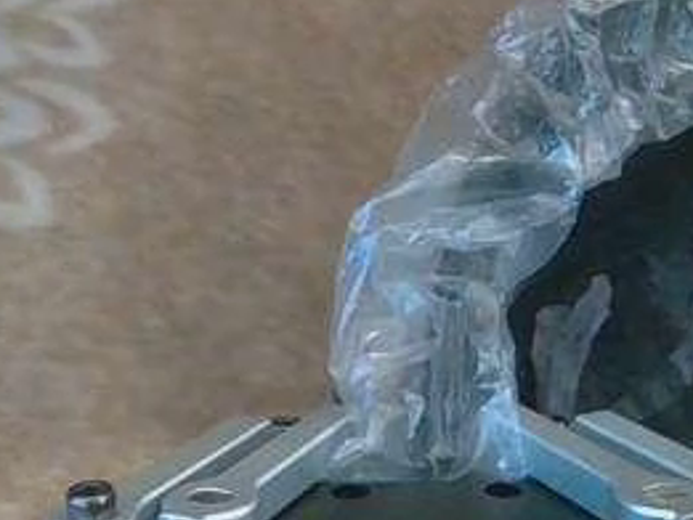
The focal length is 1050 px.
(1) How far does the surface at (351, 163) sit from the surface at (285, 343)?
Options: 5.9 centimeters | 10.7 centimeters
Solution: 10.7 centimeters
(2) What's the depth of the surface at (250, 378) in this frame?
Options: 207.3 centimeters | 421.7 centimeters | 101.9 centimeters | 50.1 centimeters
Solution: 50.1 centimeters
(3) How far away does the surface at (285, 343) sit from the point where this was shot?
Options: 23.7 centimeters | 51.1 centimeters
Solution: 51.1 centimeters
(4) Could you estimate how far the surface at (351, 163) is from the camera?
Options: 84.2 centimeters | 55.6 centimeters | 36.7 centimeters
Solution: 55.6 centimeters
(5) 32 centimeters — is the surface at (245, 25) closer than that to the camera?
Options: Yes | No
Solution: No
